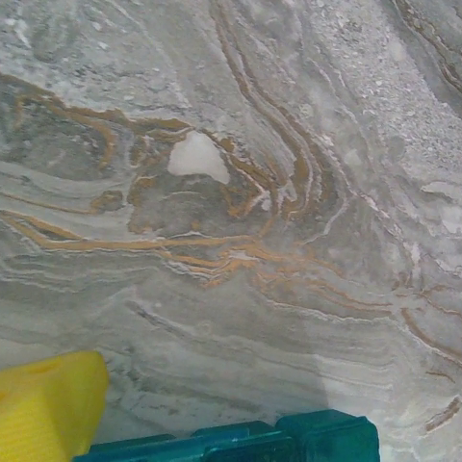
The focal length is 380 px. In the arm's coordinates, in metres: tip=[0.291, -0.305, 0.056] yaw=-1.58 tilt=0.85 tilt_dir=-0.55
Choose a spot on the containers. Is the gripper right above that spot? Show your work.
Containers: at (266, 442)
Spot straight below the gripper: (235, 361)
Offset right in the image ≈ 0.003 m
Offset up in the image ≈ -0.020 m
Image right, in the arm's axes = (cos(yaw), sin(yaw)) = (cos(-1.58), sin(-1.58)) = (-0.009, -1.000)
Image up, in the arm's axes = (-sin(yaw), cos(yaw)) = (1.000, -0.009)
Move = offset right × image right + offset up × image up = 0.003 × (-0.009, -1.000) + (-0.020) × (1.000, -0.009) = (-0.020, -0.003) m
Goal = tip + move = (0.291, -0.305) + (-0.020, -0.003) = (0.271, -0.308) m
Length of the move = √((-0.020)² + (-0.003)²) = 0.02022 m
Lined up (within 0.02 m)? 0.02022 ≥ 0.02, so no
